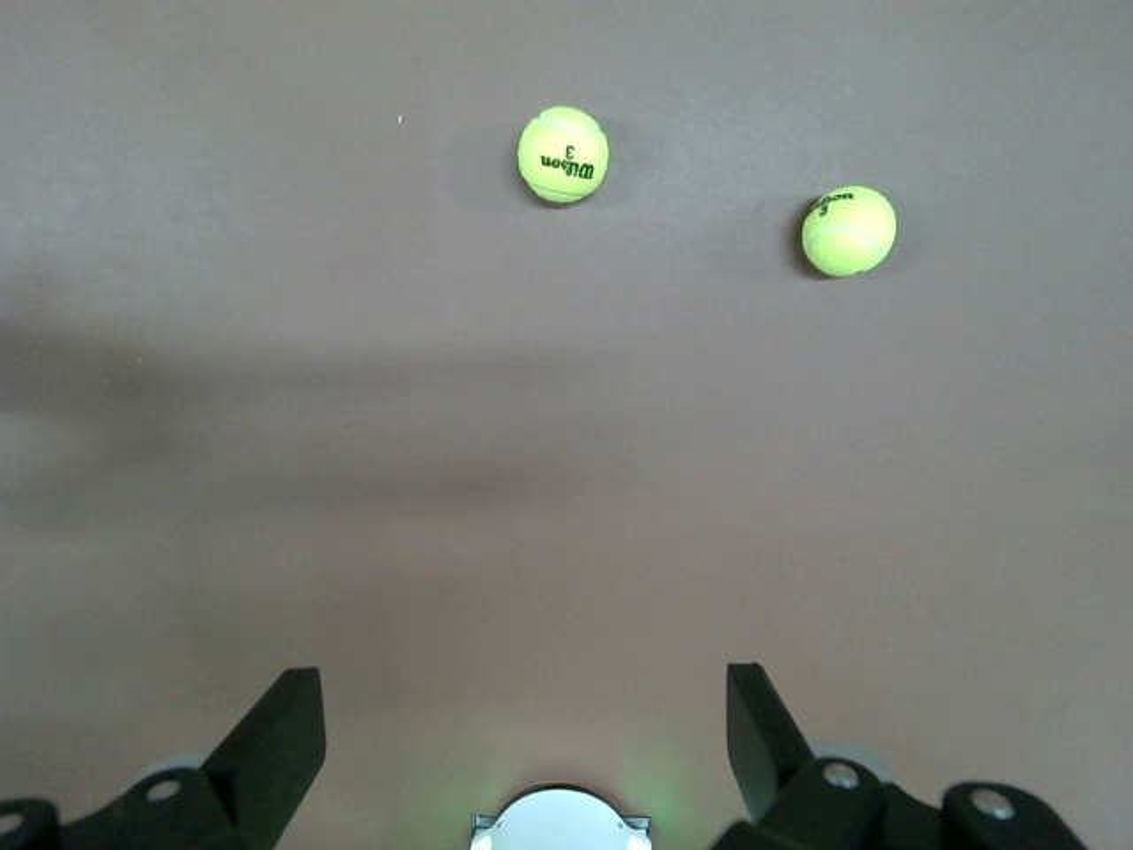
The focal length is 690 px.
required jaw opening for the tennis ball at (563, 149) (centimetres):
6.6
